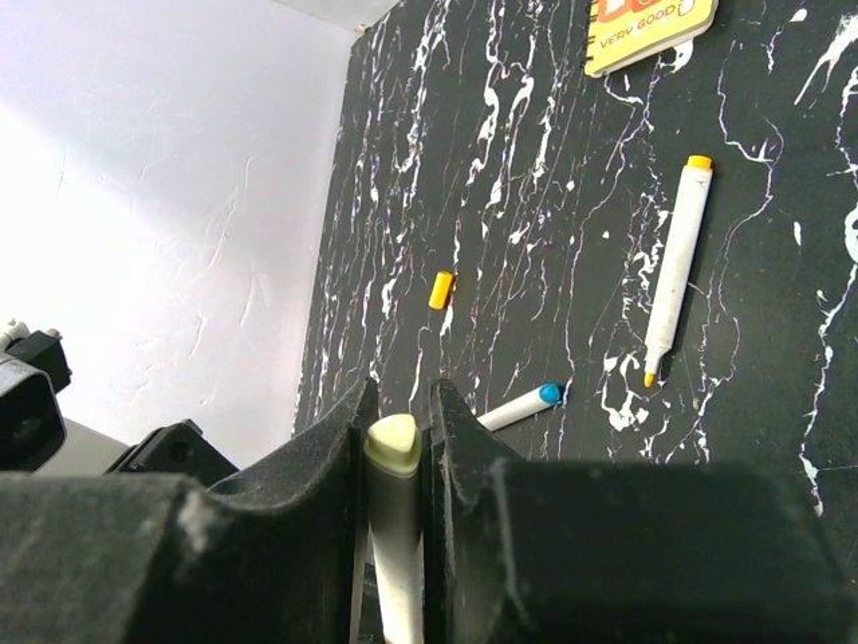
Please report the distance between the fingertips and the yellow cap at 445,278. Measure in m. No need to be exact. Estimated at 0.29 m.
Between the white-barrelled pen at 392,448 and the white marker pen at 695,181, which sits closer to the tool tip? The closer one is the white-barrelled pen.
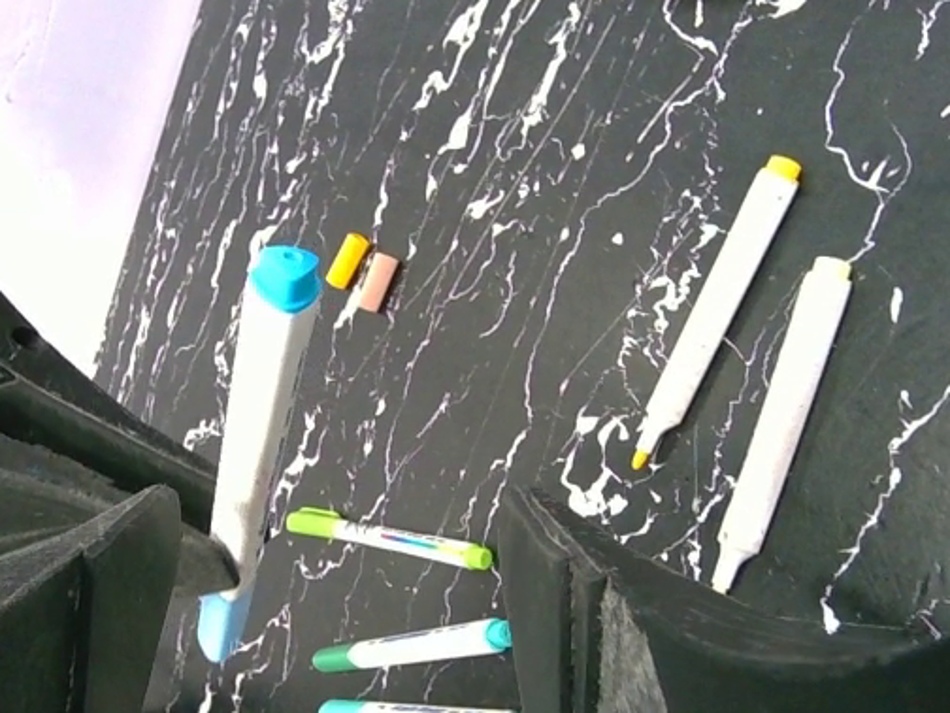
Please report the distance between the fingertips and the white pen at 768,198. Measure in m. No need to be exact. Estimated at 0.18 m.
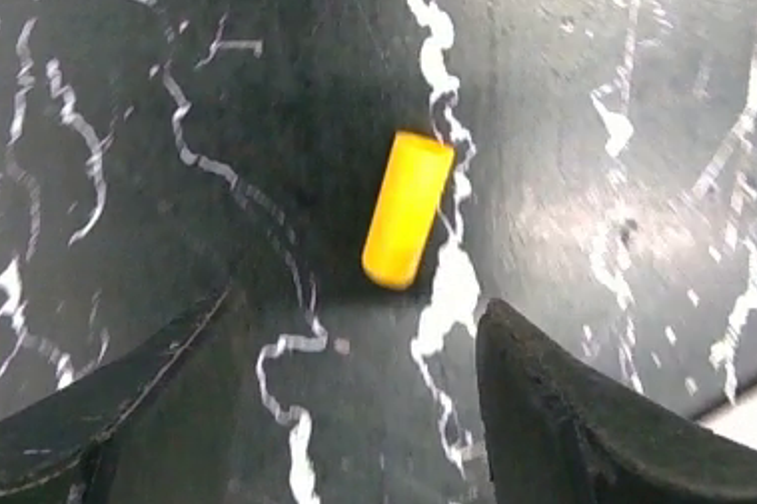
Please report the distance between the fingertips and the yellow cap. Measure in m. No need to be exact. Estimated at 0.03 m.
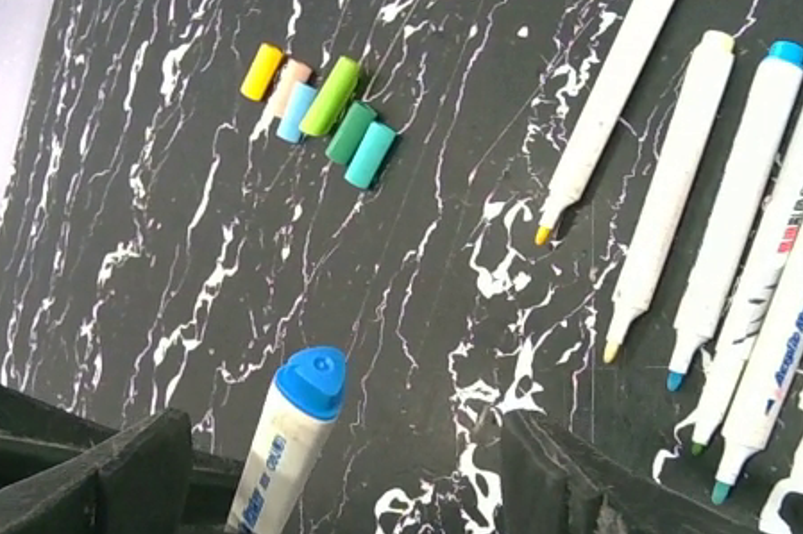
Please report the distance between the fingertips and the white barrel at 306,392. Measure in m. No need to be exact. Estimated at 0.03 m.
